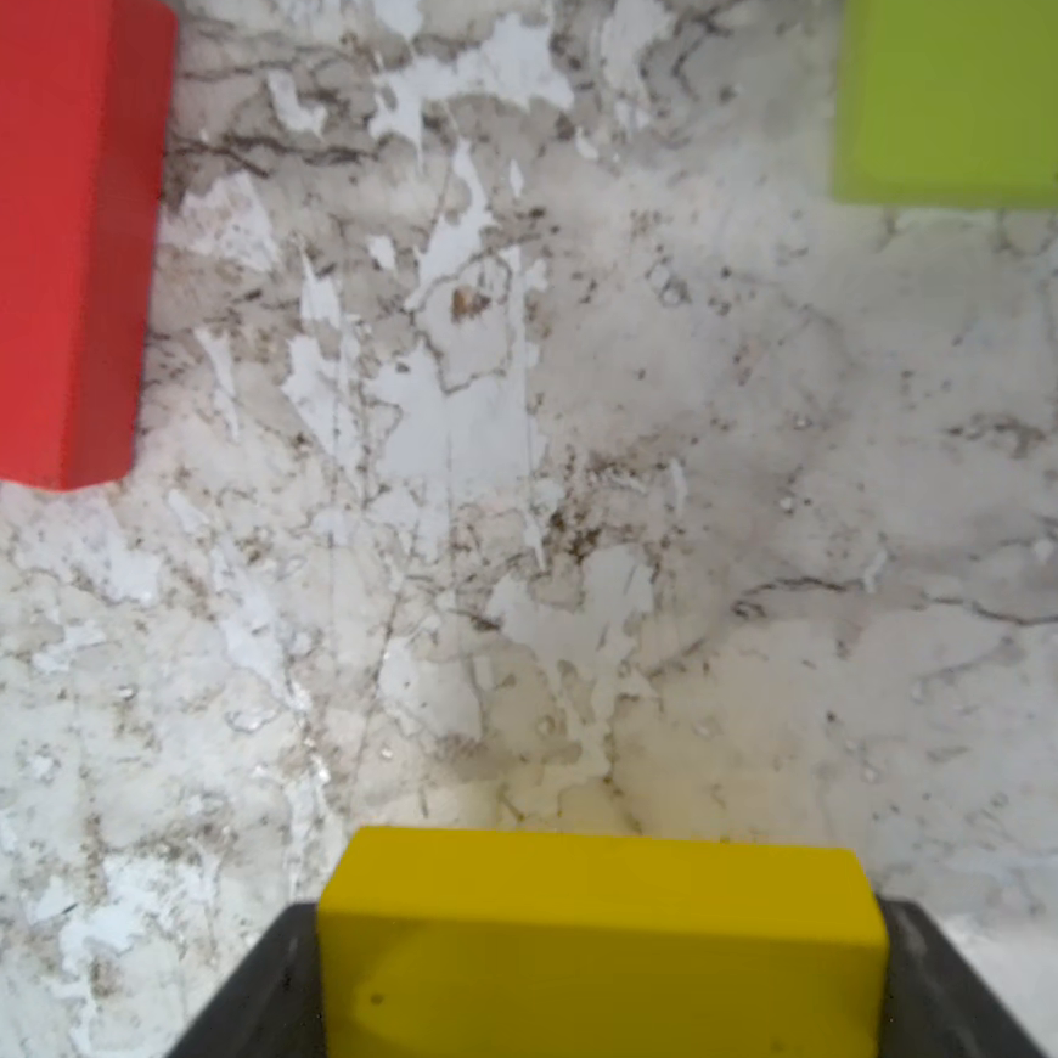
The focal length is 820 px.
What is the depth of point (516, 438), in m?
0.115
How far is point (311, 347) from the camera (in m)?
0.115
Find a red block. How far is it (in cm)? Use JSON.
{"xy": [27, 49], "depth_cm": 9.8}
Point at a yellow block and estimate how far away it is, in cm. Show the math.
Pixel: (578, 996)
Edge pixels: (323, 981), (879, 1014)
Size in the image = sqrt((879 - 323)^2 + (1014 - 981)^2) = 557 px
Real size: about 5.7 cm
Distance from the camera = focal length * real size / size in the image = 820 * 5.7 / 557 = 8.4 cm
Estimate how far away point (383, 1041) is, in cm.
8.6
